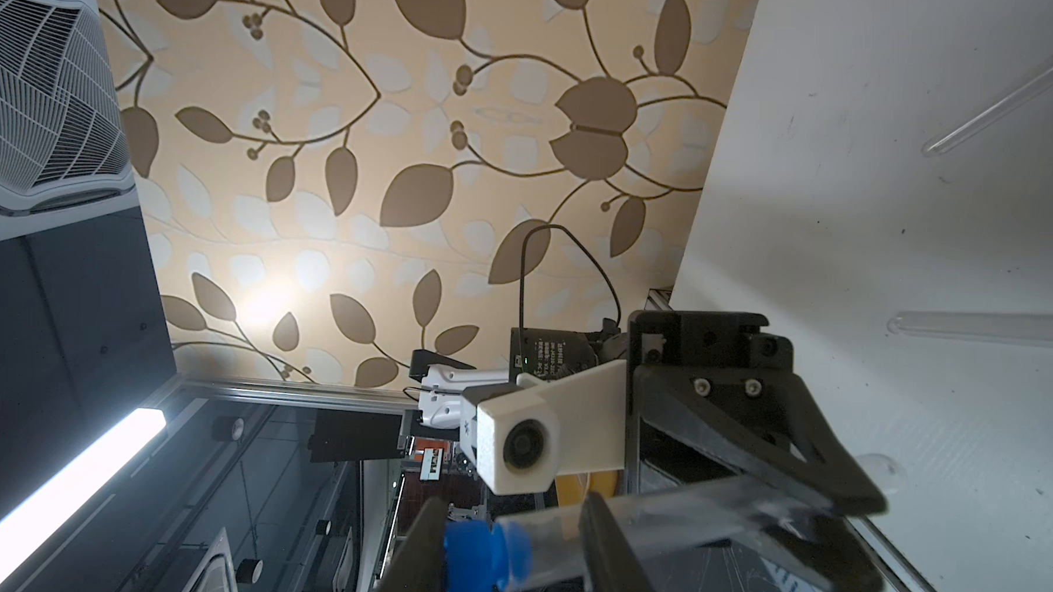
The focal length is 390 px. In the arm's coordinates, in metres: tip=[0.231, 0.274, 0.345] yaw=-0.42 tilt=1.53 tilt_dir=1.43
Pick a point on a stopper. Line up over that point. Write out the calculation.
Stopper: at (476, 561)
Where the gripper would land: (507, 519)
Gap right in the image: about 0.003 m
Gap up in the image: about -0.010 m
Image right, in the arm's axes = (cos(yaw), sin(yaw)) = (cos(-0.42), sin(-0.42)) = (0.913, -0.408)
Image up, in the arm's axes = (-sin(yaw), cos(yaw)) = (0.408, 0.913)
Move = gap right * image right + gap up * image up = 0.003 * (0.913, -0.408) + (-0.010) * (0.408, 0.913) = (-0.001, -0.010) m
New position = tip + move = (0.231, 0.274) + (-0.001, -0.010) = (0.230, 0.264) m
Distance to move = sqrt((-0.001)^2 + (-0.010)^2) = 0.010 m
Lined up before the move (within 0.02 m)? 0.010 < 0.02, so yes
